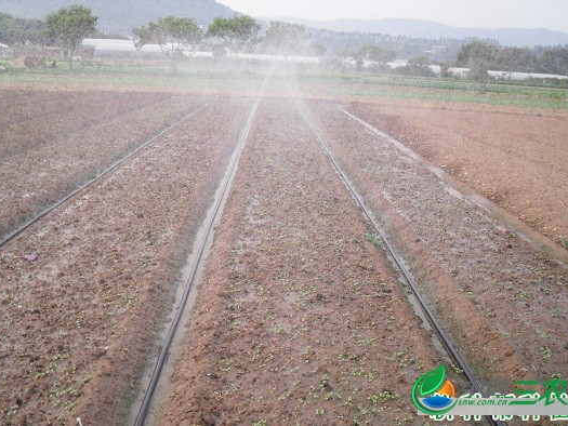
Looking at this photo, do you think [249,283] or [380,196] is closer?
[249,283]

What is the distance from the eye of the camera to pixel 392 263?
404 inches

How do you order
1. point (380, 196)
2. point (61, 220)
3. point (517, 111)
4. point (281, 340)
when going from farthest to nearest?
1. point (517, 111)
2. point (380, 196)
3. point (61, 220)
4. point (281, 340)

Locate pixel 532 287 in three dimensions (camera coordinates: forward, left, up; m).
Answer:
(9.41, -4.96, -1.48)

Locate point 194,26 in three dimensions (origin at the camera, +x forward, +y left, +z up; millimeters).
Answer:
(60571, 11753, 24398)

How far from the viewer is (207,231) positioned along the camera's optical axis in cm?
1145

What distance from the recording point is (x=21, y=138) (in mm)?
17693

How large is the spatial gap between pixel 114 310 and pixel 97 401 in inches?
82.9

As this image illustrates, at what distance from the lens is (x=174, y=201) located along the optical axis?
12758mm

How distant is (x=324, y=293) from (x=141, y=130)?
15.6 meters

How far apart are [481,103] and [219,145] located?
3201 centimetres

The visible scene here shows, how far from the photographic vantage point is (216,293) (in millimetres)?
8278

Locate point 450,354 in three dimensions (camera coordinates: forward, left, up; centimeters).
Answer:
(725, -257, -218)

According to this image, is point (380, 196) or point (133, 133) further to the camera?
point (133, 133)

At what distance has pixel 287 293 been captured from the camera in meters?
8.48

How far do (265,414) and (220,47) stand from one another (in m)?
79.2

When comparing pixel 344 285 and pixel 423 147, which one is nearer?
pixel 344 285

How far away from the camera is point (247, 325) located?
7.48m

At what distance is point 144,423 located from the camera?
18.7 feet

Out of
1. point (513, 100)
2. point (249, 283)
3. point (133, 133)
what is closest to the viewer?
point (249, 283)

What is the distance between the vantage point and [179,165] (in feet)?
52.8

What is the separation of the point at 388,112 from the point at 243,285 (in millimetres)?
25761

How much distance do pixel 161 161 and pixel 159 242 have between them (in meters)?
6.97
